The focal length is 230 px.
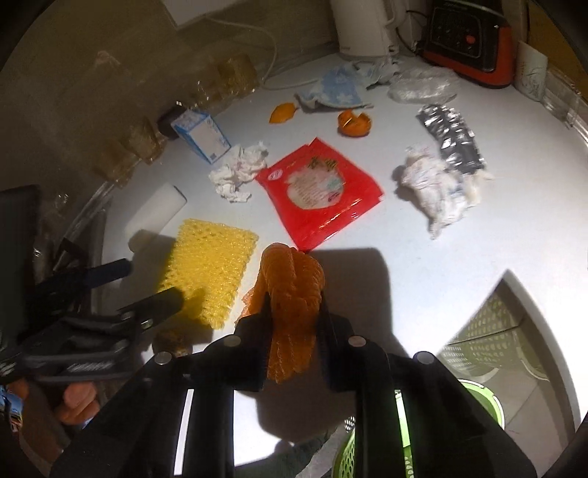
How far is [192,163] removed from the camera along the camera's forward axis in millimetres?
323

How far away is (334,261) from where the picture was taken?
0.576 ft

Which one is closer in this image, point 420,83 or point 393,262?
point 393,262

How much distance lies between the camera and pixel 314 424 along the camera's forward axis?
11.8cm

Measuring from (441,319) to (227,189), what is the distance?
230mm

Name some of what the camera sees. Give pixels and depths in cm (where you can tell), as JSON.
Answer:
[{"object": "green basket", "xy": [481, 399]}, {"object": "white counter", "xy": [459, 265], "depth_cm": 14.1}]

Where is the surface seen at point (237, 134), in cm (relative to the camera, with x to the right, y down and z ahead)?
(-8.6, -16.9, 32.1)

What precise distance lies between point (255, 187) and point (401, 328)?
0.655ft

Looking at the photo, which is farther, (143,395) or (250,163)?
(250,163)

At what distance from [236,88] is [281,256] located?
0.435 m

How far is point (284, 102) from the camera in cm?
34.0

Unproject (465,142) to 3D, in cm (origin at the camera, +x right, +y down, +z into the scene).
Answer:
(18.3, -10.5, 16.9)

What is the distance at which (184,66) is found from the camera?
334 millimetres

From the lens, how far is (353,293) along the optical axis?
0.159 meters

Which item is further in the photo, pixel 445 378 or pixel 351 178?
pixel 351 178

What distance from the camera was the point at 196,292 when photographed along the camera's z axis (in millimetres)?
187

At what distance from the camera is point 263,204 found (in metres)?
0.228

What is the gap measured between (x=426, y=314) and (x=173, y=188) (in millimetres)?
314
